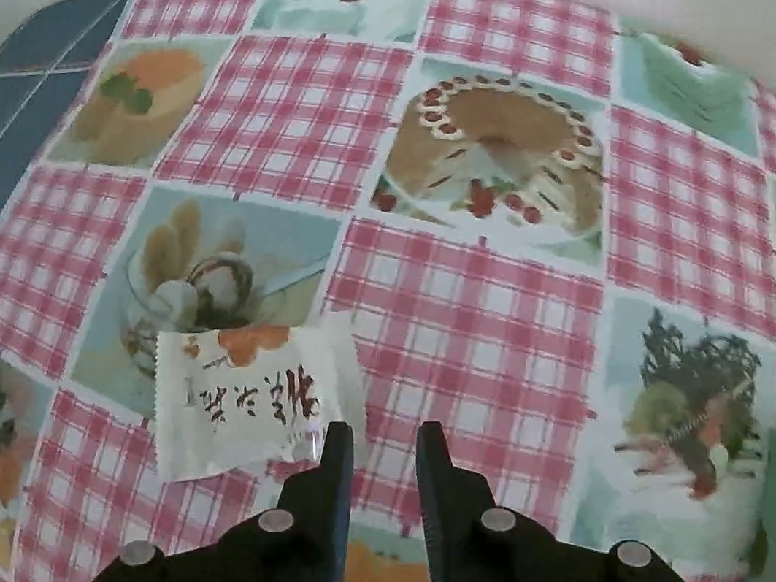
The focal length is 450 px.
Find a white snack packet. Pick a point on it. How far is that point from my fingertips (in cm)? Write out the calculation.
Where the fingertips would meet: pixel (378, 437), depth ≈ 13.1 cm
White snack packet: pixel (250, 400), depth ≈ 18.1 cm
Ahead = object depth − fingertip depth = 18.1 − 13.1 = 5.0 cm
Right of the fingertips ≈ -5.4 cm
Down from the fingertips ≈ -0.1 cm
Straight-line distance = √(ahead² + right² + down²) = √(5.0² + (-5.4)² + (-0.1)²) = 7.4 cm
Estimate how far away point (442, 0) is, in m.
0.239
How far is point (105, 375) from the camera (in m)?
0.190
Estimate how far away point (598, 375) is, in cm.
17.9
